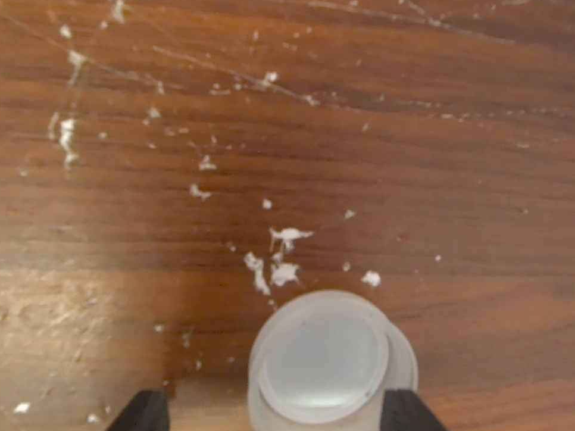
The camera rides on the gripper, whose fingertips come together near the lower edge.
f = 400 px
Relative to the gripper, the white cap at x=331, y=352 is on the right.
